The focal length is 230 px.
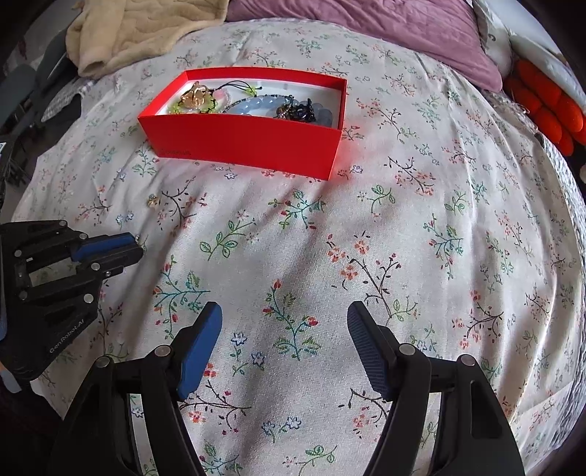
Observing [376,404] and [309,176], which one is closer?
[376,404]

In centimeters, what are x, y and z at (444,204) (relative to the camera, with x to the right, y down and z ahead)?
(14.9, -4.1, 17.2)

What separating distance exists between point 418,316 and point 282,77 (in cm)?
24.6

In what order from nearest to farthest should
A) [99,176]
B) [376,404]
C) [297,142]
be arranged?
[376,404] < [297,142] < [99,176]

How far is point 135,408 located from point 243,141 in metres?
0.221

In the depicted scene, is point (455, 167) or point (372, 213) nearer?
point (372, 213)

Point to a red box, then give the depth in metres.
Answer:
[248, 142], 0.163 metres

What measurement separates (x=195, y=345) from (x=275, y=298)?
0.240 feet

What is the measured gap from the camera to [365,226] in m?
0.161

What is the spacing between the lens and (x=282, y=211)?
0.169 metres

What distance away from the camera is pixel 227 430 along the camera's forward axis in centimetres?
10.5

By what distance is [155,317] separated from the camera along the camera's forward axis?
132 millimetres

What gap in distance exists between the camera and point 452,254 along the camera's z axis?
0.502 ft

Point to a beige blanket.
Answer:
[139,33]

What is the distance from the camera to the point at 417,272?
0.148 meters

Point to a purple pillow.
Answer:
(403,23)

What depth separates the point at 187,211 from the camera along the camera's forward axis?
0.551 feet

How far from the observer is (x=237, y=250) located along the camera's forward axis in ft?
0.518

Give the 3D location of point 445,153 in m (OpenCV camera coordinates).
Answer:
(0.188, -0.111, 0.200)

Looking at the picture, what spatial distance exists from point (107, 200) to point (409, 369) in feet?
0.868
